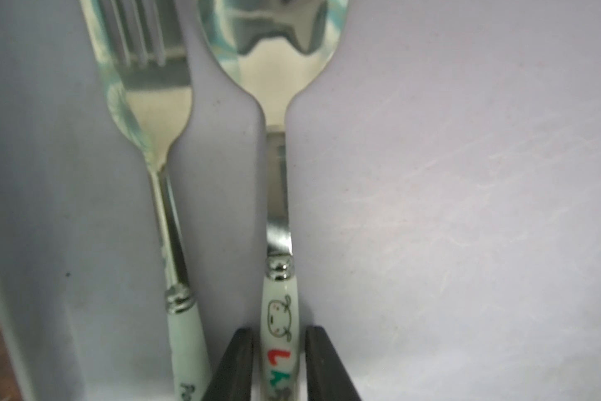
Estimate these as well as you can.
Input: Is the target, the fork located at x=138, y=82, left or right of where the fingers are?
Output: Left, I think.
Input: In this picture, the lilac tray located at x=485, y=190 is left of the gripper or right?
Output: Should be right.
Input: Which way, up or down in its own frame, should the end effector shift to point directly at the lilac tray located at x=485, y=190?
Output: You'd move up.
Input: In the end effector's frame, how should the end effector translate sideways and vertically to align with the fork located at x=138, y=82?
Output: Move 38 millimeters left and 76 millimeters up.
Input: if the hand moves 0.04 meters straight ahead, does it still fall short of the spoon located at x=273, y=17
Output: Nope.
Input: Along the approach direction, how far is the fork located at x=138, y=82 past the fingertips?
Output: 16 millimeters along the approach axis.
